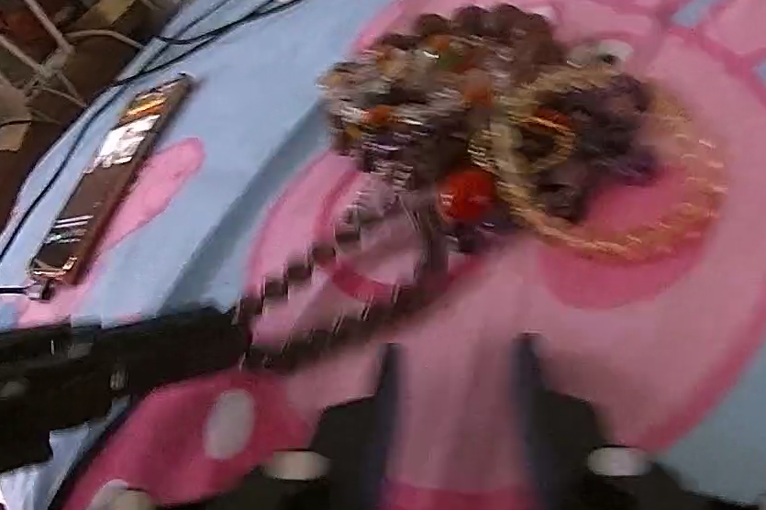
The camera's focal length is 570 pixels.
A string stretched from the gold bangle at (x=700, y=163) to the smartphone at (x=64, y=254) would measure 32.8 cm.
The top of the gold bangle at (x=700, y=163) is 1.7 cm above the bed.
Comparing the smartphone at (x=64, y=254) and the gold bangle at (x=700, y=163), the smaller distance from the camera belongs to the gold bangle.
